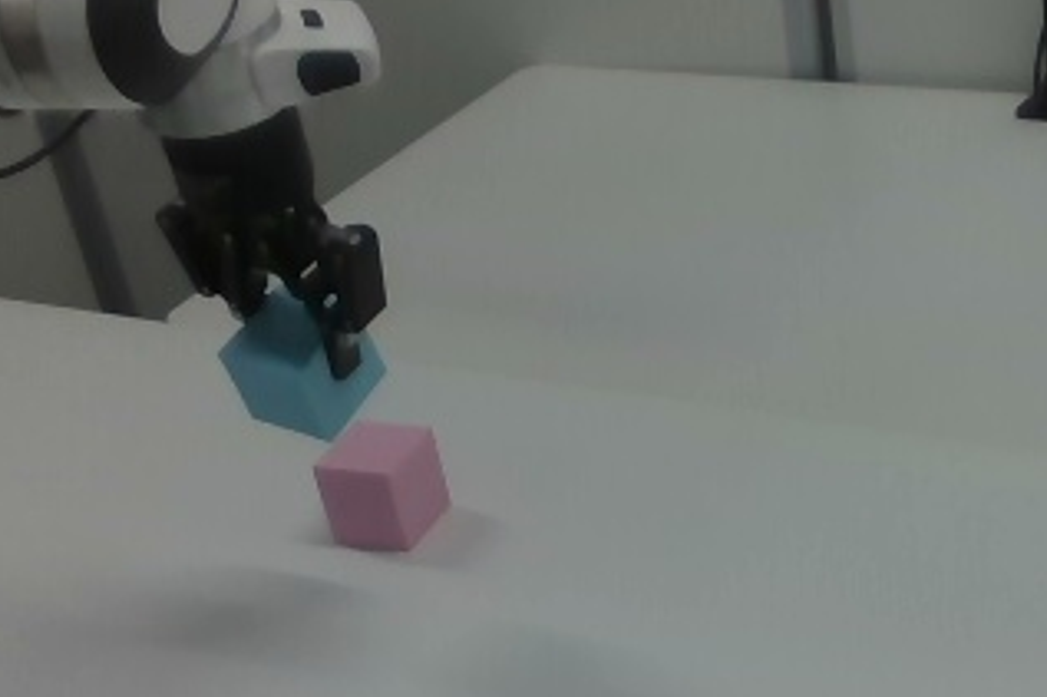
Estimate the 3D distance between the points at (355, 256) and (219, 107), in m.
0.112
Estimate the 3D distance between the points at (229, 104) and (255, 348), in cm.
19.7
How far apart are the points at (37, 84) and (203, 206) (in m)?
0.164
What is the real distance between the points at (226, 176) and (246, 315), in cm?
12.8
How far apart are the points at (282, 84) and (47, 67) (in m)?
0.151
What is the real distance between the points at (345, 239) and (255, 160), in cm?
6.5
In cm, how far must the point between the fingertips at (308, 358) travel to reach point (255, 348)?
3.2
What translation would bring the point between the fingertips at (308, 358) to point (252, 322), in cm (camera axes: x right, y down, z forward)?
-3.1, -2.1, -1.1
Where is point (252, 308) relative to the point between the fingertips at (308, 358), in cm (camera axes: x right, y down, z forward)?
-3.0, -2.8, -1.4
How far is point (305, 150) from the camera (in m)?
1.109
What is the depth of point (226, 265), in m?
1.155
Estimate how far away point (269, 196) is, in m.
1.093
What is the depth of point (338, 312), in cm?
114.2
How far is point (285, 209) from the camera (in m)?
1.108
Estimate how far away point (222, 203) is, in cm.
108.9
